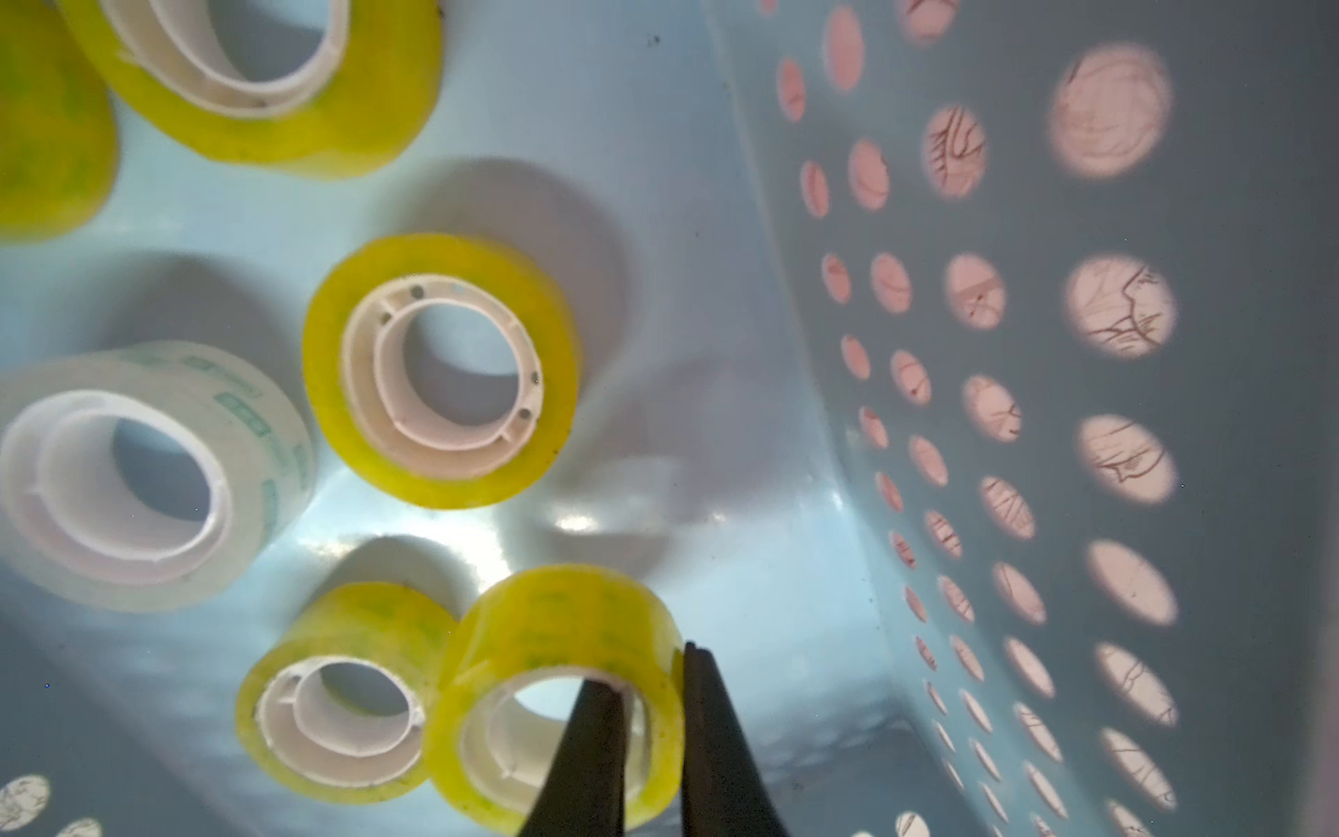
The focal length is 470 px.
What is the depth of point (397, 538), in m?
0.114
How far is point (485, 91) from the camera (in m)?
0.088
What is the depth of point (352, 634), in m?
0.106
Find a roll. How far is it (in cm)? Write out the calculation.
Location: (118, 556)
Edges: (156, 342), (156, 610)
Size in pixels = 610 - 342 = 268 px
Physical size ~ 4.9 cm
Distance = focal length * physical size / size in pixels = 470 * 4.9 / 268 = 8.6 cm
